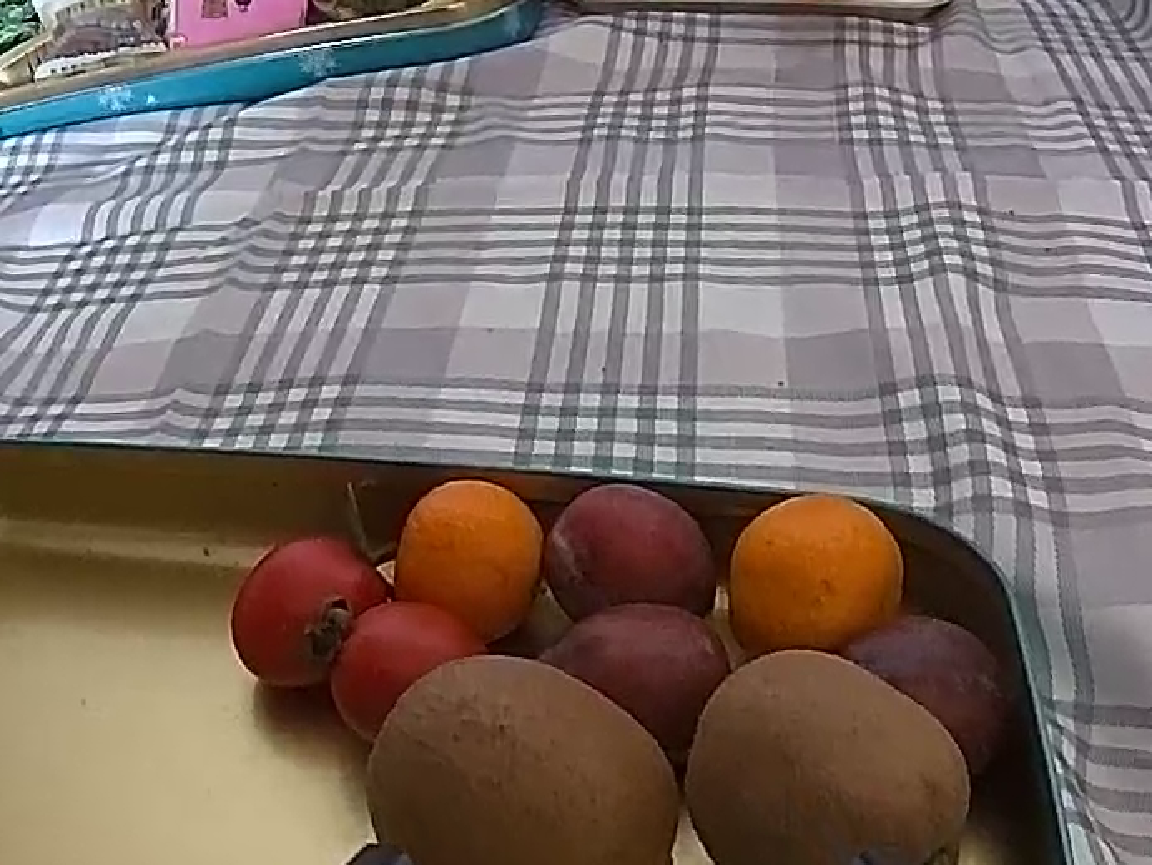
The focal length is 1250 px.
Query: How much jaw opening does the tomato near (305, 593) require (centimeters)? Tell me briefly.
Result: That'd be about 3.7 centimeters.
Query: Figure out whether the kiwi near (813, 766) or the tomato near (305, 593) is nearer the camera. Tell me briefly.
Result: The kiwi sits closer.
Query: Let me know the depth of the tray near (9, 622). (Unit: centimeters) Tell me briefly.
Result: Maybe 29.9 centimeters.
